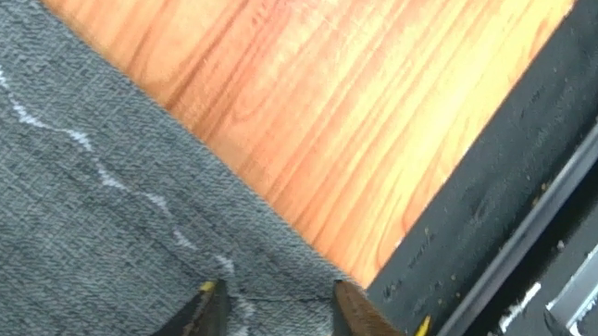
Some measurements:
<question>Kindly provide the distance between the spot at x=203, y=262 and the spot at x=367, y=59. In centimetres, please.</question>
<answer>6.3 centimetres</answer>
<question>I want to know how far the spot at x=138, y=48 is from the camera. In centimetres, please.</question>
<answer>13.6 centimetres</answer>
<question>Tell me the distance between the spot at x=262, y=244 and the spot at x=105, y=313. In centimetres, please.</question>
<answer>4.3 centimetres</answer>
